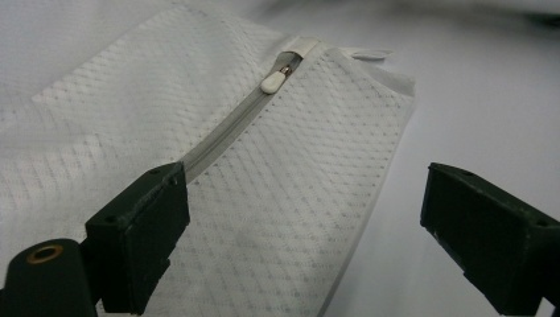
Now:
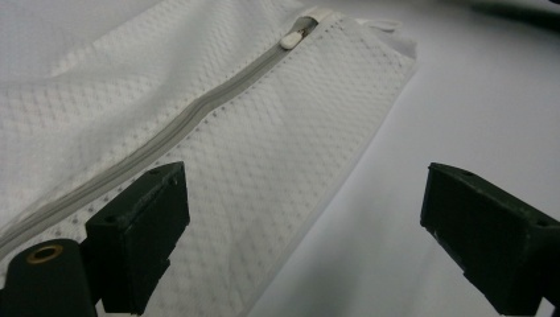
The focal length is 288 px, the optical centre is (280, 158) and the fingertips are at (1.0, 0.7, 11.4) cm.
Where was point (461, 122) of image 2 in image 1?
[465, 149]
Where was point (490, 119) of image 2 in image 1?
[493, 141]
